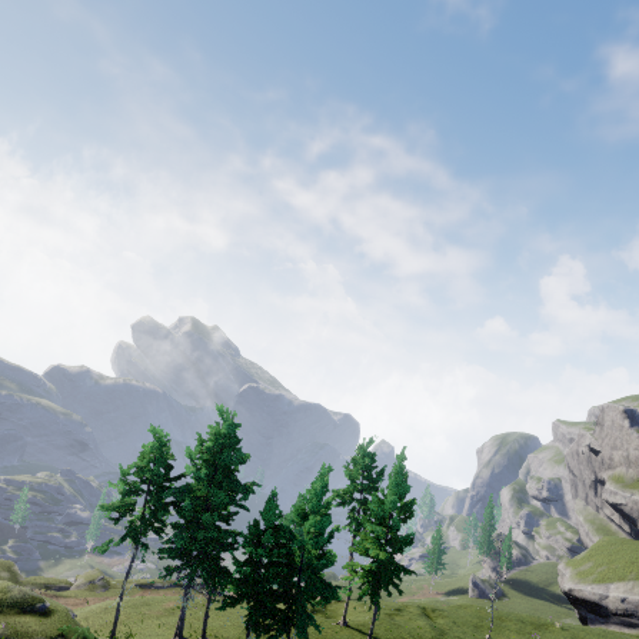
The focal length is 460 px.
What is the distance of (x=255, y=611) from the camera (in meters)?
21.5

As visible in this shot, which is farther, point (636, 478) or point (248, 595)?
point (636, 478)

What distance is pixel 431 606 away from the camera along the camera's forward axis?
37.6 metres

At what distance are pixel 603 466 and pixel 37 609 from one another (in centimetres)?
8066

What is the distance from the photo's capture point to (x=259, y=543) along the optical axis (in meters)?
24.6

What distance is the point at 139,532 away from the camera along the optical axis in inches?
1057

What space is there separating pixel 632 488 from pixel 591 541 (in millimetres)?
14968

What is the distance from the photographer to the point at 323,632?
2941 cm

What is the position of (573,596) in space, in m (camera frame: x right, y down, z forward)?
(29.81, 32.80, 47.69)

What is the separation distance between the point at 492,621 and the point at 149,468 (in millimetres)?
28878

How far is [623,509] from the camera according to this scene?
63.1 m

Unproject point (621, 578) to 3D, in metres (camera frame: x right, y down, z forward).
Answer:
(33.30, 28.84, 44.78)

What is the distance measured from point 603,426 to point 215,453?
71.5m

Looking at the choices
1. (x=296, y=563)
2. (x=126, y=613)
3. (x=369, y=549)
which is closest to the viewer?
(x=296, y=563)

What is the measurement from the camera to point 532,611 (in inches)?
2391

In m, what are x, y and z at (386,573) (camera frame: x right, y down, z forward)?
(4.23, 16.15, 26.59)

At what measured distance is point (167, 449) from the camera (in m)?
28.6

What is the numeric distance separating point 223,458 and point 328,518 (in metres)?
7.36

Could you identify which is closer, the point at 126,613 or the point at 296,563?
the point at 296,563

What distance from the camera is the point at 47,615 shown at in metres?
24.9

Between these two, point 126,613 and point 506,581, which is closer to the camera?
point 126,613

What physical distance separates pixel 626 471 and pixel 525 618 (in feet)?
136

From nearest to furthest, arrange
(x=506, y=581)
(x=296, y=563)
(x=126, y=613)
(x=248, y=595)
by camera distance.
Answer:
(x=248, y=595) → (x=296, y=563) → (x=126, y=613) → (x=506, y=581)
